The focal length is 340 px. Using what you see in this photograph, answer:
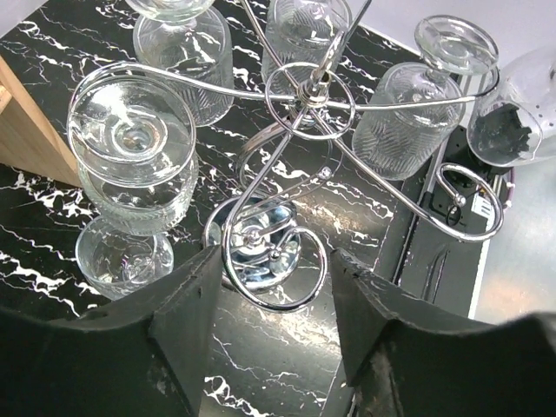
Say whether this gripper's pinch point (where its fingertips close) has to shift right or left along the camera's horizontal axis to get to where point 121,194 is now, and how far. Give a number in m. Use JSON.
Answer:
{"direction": "left", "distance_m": 0.078}

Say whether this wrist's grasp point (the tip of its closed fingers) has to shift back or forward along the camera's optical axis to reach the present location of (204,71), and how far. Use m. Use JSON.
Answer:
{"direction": "forward", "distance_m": 0.087}

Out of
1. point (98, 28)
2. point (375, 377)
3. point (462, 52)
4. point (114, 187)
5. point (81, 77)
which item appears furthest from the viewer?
point (98, 28)

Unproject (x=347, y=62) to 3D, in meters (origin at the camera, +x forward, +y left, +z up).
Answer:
(0.665, -0.134, 0.293)

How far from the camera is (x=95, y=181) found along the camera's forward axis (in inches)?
6.31

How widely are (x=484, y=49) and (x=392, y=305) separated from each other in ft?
0.693

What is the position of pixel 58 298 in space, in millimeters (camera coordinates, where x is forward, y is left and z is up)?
(428, 282, -111)

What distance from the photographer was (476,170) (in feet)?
1.858

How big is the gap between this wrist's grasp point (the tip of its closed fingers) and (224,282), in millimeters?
334

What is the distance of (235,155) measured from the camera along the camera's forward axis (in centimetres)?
54.7

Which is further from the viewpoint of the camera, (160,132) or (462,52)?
(462,52)

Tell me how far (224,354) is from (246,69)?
48.0 centimetres

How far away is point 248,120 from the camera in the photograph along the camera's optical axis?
576 millimetres

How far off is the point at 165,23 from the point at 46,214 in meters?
0.380

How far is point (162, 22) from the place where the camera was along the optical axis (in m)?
0.203

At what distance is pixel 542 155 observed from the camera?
46.7 cm

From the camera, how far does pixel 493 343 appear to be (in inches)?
1.68

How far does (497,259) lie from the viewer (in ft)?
1.848

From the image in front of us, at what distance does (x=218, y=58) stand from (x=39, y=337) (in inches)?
9.00

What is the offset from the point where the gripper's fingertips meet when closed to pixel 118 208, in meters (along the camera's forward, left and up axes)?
(0.036, 0.086, 0.021)

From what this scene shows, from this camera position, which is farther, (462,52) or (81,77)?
(81,77)

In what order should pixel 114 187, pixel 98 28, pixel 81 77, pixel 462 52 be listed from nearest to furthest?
pixel 114 187 → pixel 462 52 → pixel 81 77 → pixel 98 28

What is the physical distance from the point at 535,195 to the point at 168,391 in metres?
0.753

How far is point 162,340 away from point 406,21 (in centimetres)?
85.7

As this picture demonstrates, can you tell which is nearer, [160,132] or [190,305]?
[190,305]

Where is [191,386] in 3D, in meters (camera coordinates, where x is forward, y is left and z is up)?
(0.099, 0.026, -0.051)

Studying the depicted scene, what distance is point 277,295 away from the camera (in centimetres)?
47.9
